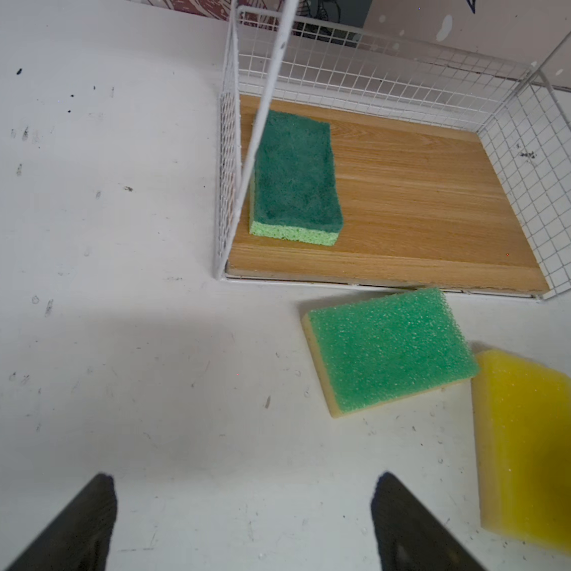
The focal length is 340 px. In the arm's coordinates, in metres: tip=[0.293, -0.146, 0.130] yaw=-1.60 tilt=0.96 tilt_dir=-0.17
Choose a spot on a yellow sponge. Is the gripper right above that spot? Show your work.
Yellow sponge: pixel (534, 449)
Going straight down, the gripper lands at: (196, 486)
Offset right in the picture ≈ 0.225 m
Offset up in the picture ≈ 0.018 m
Picture right, in the arm's axes = (cos(yaw), sin(yaw)) = (cos(-1.60), sin(-1.60)) = (-0.029, -1.000)
Picture up, in the arm's axes = (-sin(yaw), cos(yaw)) = (1.000, -0.029)
Move = offset right × picture right + offset up × picture up = 0.225 × (-0.029, -1.000) + 0.018 × (1.000, -0.029) = (0.011, -0.226) m
Target = tip + move = (0.293, -0.146) + (0.011, -0.226) = (0.304, -0.372) m
Distance to move = √(0.011² + (-0.226)²) = 0.226 m
Lined up (within 0.02 m)? 0.226 ≥ 0.02, so no
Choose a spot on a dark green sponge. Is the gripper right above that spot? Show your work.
Dark green sponge: pixel (296, 175)
Going straight down, the gripper lands at: (196, 486)
Offset right in the picture ≈ 0.067 m
Offset up in the picture ≈ 0.208 m
Picture right, in the arm's axes = (cos(yaw), sin(yaw)) = (cos(-1.60), sin(-1.60)) = (-0.029, -1.000)
Picture up, in the arm's axes = (-sin(yaw), cos(yaw)) = (1.000, -0.029)
Move = offset right × picture right + offset up × picture up = 0.067 × (-0.029, -1.000) + 0.208 × (1.000, -0.029) = (0.206, -0.073) m
Target = tip + move = (0.293, -0.146) + (0.206, -0.073) = (0.499, -0.219) m
Distance to move = √(0.206² + (-0.073)²) = 0.219 m
Lined up (within 0.02 m)? 0.219 ≥ 0.02, so no
